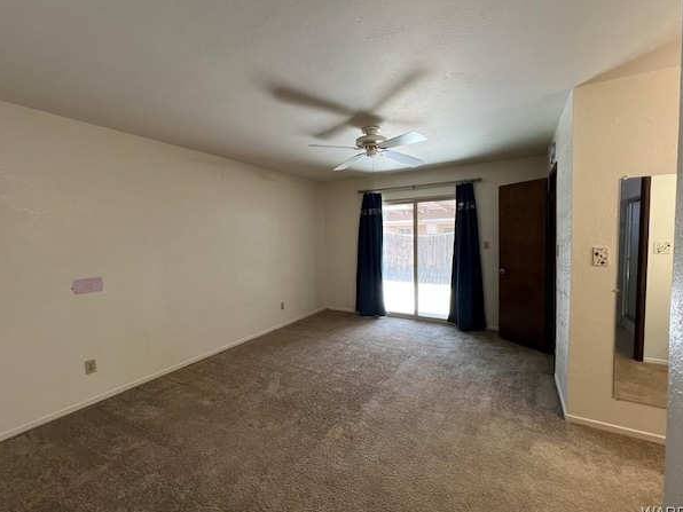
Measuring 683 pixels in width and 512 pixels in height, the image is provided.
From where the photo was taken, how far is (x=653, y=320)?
1870 millimetres

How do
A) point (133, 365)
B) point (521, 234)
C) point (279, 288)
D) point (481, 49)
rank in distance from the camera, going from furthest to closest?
point (279, 288)
point (521, 234)
point (133, 365)
point (481, 49)

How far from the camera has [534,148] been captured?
3.48m

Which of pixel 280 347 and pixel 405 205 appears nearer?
pixel 280 347

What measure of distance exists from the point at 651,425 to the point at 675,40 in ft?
7.36

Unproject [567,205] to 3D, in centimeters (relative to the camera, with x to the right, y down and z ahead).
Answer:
(165, -37, 218)

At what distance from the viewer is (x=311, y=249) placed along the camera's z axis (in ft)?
17.4

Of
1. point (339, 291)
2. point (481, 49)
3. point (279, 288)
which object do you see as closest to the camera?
point (481, 49)

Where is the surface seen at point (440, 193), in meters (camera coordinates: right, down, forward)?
(1.49, -0.95, 4.51)

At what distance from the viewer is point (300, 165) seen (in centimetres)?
407

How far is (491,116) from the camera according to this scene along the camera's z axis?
2.50m

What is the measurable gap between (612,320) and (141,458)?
317 cm

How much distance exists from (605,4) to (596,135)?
3.09ft

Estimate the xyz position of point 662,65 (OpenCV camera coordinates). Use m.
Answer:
(1.88, -1.11, 1.74)

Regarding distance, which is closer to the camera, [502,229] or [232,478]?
[232,478]

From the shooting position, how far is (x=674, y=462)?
70 centimetres

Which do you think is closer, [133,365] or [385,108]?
[385,108]

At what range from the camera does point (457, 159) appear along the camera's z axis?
3951 millimetres

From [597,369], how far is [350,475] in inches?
71.0

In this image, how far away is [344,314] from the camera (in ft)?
17.1

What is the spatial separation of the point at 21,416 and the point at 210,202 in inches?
92.3

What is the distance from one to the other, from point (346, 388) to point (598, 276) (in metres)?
2.10

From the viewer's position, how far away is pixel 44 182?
2.29m
